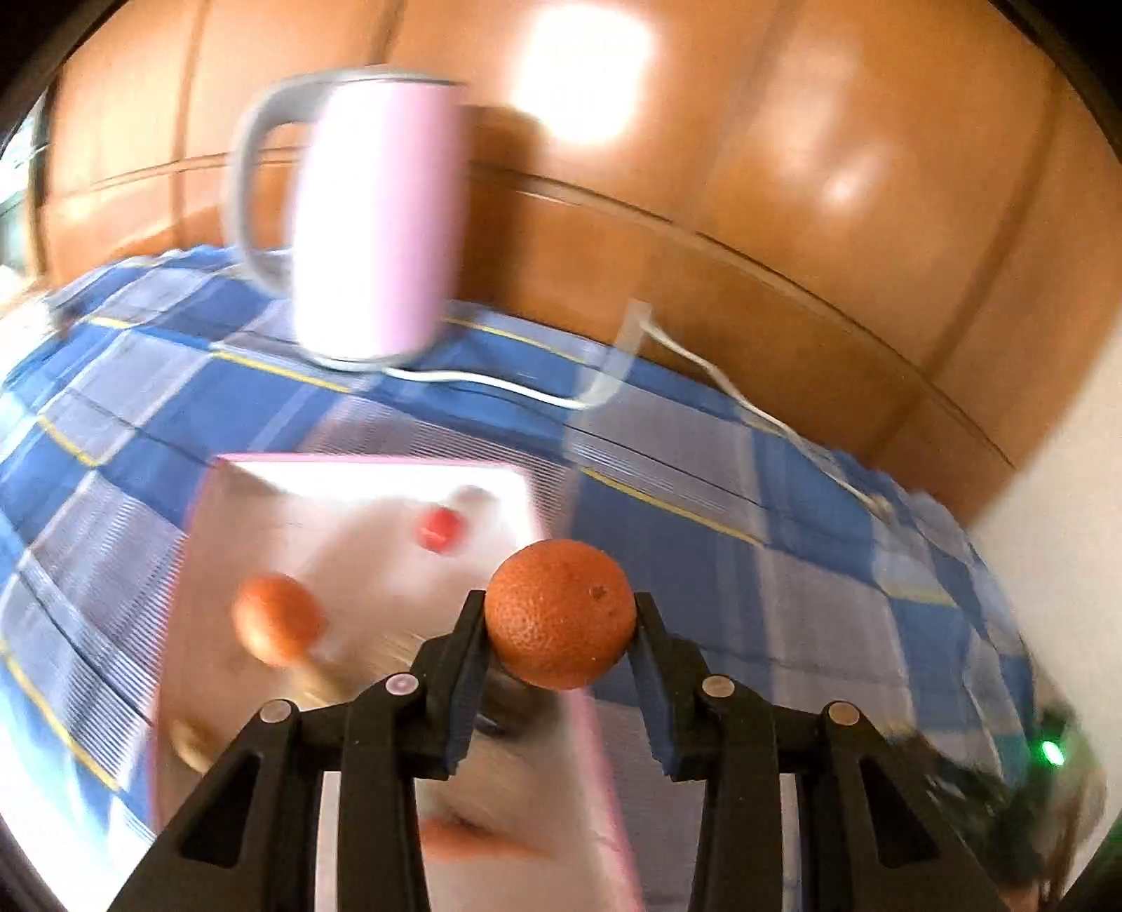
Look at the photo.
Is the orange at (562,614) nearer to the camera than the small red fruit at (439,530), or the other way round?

the orange

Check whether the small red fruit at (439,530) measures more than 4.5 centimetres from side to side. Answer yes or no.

no

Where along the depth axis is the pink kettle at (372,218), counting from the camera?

23.5 centimetres

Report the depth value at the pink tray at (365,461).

22.4 centimetres

